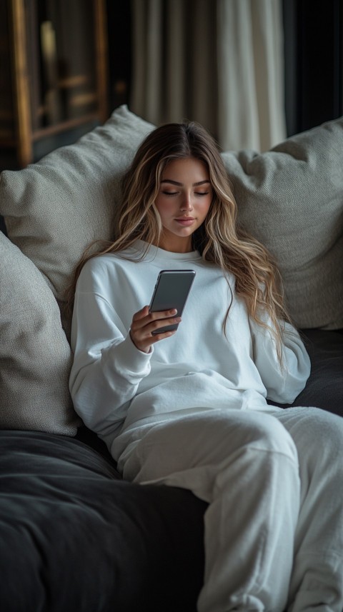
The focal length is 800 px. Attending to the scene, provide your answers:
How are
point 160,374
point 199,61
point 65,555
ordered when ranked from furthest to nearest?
point 199,61, point 160,374, point 65,555

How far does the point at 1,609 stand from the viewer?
1.25m

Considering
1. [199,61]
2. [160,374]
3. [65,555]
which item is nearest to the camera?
[65,555]

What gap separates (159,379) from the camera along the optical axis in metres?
1.75

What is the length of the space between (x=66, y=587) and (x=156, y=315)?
543 millimetres

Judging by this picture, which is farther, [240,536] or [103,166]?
[103,166]

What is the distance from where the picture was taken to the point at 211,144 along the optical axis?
1951mm

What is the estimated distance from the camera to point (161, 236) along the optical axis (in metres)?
1.94

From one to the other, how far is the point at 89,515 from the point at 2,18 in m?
2.56

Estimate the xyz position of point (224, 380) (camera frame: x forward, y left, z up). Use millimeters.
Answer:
(1771, -116, -166)

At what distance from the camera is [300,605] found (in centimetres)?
136

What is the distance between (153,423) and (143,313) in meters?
0.23

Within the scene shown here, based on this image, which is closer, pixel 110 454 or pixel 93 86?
pixel 110 454

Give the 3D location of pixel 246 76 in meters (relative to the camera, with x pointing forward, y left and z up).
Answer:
(3.40, -0.32, 0.98)

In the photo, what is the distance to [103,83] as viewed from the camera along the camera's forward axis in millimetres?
3994

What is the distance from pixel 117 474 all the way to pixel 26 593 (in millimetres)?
425

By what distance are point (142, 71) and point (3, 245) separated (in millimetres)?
2238

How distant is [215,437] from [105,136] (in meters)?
1.02

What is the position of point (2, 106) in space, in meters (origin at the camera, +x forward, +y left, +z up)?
(3.43, 0.73, 0.86)

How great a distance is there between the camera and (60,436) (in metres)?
1.73

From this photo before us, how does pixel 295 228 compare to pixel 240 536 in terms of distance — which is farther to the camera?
pixel 295 228

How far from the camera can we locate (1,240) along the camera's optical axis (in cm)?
177

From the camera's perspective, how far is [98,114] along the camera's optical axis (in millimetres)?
4051
